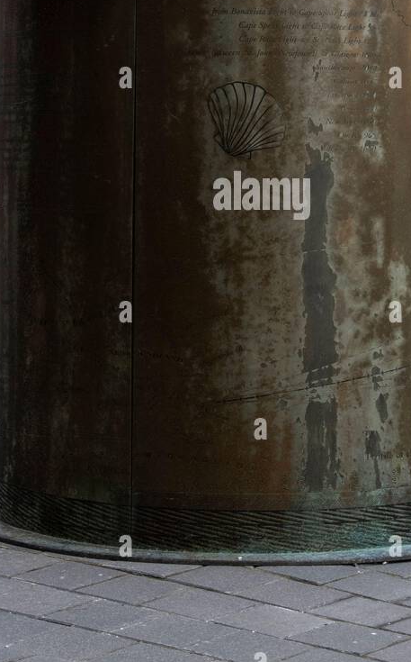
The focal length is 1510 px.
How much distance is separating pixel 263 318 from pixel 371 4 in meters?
1.23

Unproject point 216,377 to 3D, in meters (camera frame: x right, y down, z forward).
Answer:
(0.04, 0.17, 5.61)

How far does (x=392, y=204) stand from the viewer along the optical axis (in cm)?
568

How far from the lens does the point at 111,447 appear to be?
5735mm

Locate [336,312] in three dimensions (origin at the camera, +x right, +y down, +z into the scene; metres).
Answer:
(0.49, -0.07, 5.62)

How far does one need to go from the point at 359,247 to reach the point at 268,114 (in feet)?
2.00

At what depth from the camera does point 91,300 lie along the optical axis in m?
5.72

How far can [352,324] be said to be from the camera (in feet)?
18.5

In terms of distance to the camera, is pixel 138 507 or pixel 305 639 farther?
pixel 138 507

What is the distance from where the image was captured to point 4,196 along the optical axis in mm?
6052

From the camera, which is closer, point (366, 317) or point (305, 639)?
point (305, 639)

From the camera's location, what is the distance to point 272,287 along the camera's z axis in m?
5.56

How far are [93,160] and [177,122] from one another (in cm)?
37

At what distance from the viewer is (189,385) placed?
5631 mm

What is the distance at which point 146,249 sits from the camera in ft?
18.5

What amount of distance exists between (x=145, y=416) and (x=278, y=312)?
2.08ft

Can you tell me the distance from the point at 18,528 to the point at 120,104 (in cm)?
174

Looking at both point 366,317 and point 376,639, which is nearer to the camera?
point 376,639

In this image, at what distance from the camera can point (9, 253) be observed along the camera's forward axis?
237 inches

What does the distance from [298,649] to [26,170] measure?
7.31 ft

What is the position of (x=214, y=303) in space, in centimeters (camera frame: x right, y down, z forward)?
(3, -10, 559)
